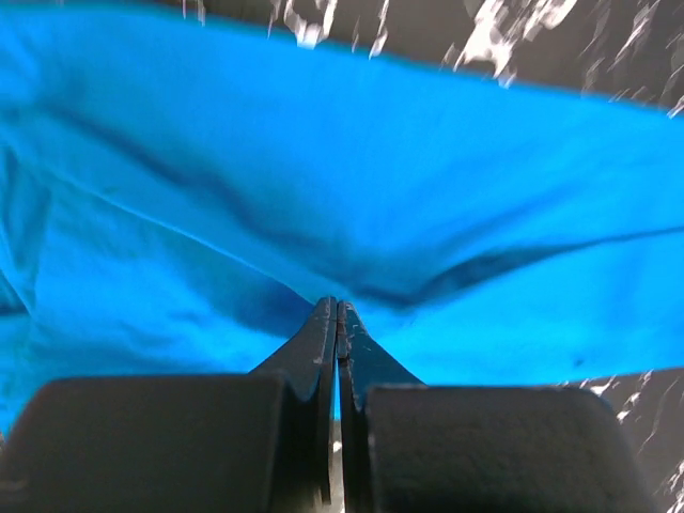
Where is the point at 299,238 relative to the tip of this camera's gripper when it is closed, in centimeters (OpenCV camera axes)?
(-2.2, -3.1, 8.0)

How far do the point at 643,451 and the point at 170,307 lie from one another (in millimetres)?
411

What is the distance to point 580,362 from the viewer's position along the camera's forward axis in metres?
0.309

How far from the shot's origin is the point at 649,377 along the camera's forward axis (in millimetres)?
341

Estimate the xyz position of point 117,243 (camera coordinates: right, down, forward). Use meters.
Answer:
(-0.110, -0.008, 0.202)

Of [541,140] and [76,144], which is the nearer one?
[76,144]

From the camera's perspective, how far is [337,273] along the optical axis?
241 millimetres

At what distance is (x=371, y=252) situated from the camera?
0.241 m

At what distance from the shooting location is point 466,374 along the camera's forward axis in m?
0.283

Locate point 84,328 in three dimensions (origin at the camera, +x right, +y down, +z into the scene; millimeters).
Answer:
(-129, 34, 206)

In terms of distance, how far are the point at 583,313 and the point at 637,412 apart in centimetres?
12.9

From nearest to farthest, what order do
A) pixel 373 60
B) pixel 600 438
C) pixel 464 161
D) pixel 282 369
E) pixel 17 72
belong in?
pixel 600 438 → pixel 282 369 → pixel 17 72 → pixel 373 60 → pixel 464 161

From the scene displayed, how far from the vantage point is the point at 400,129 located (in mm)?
225

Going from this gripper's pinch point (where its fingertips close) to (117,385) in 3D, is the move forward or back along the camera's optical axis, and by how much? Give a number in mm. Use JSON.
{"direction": "back", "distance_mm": 114}

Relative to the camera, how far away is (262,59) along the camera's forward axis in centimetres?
20.1

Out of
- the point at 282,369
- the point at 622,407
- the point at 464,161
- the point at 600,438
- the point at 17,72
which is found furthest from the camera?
the point at 622,407

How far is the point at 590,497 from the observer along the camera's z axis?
0.029m

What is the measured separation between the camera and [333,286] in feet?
0.794

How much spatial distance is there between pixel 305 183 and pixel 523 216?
139 millimetres

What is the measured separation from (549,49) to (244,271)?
0.722 feet

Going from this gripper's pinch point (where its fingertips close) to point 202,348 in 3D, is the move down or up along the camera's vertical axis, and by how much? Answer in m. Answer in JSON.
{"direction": "down", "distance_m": 0.029}

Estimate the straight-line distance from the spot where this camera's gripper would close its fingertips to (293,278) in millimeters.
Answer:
90

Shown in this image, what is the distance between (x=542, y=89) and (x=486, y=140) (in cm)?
4.9

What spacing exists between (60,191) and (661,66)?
35.7 cm

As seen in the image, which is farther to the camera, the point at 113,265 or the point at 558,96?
the point at 558,96

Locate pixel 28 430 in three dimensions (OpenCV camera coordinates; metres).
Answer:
(-0.025, 0.013, 0.032)

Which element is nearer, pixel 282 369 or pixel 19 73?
pixel 282 369
